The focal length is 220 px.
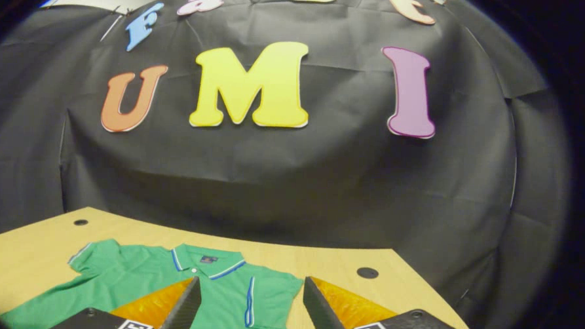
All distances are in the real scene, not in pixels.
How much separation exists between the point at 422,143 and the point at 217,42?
716mm

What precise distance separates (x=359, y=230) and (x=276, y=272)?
0.29 metres

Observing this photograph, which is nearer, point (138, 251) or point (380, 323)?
point (380, 323)

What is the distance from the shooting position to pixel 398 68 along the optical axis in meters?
0.48

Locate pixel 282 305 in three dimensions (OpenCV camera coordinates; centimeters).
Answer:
(-0.6, 26.4, 27.6)

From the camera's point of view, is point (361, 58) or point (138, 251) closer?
point (138, 251)

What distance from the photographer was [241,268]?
0.39 metres

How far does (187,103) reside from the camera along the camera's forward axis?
1.842ft

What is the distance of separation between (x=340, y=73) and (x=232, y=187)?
0.47m

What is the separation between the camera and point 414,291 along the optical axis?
0.32 m

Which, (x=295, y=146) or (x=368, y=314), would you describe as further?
(x=295, y=146)

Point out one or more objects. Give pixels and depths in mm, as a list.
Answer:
- shirt [149,268]: 300 mm
- folded sleeve [261,294]: 302 mm

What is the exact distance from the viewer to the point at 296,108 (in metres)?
0.54

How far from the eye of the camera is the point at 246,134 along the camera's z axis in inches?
21.52

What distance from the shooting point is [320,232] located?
22.38 inches

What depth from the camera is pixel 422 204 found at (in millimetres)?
514

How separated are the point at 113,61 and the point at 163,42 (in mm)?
292

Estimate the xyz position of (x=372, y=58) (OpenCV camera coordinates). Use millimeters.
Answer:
(252, -361, 518)
